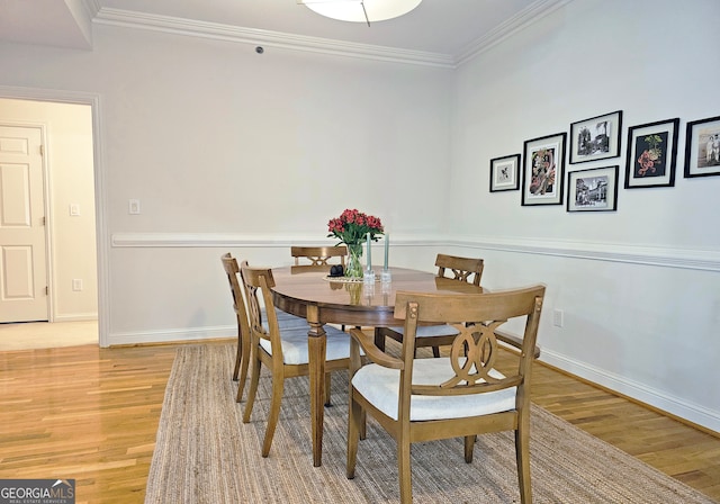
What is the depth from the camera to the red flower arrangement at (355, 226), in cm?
236.9
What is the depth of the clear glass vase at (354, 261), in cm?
245.3
